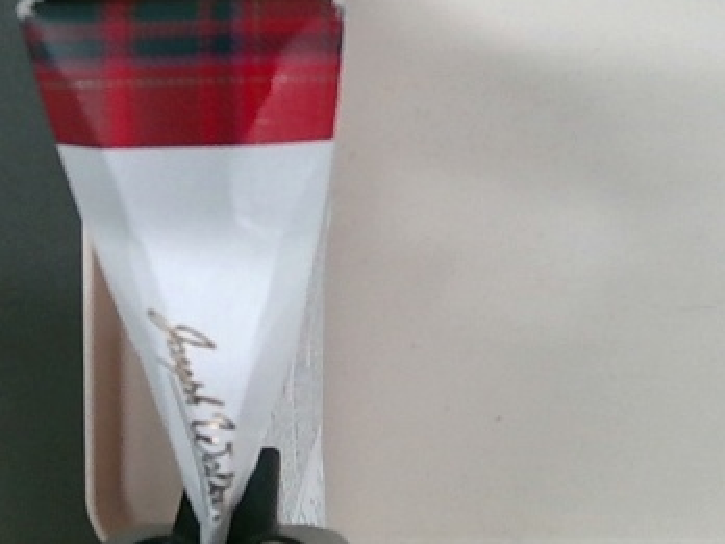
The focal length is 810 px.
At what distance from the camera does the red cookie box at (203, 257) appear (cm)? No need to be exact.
12

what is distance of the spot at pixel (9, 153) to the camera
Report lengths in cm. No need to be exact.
22

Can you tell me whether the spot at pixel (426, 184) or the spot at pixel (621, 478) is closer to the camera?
spot at pixel (426, 184)

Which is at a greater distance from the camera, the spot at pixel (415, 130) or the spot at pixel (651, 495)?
spot at pixel (651, 495)

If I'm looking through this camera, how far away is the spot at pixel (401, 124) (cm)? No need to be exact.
23

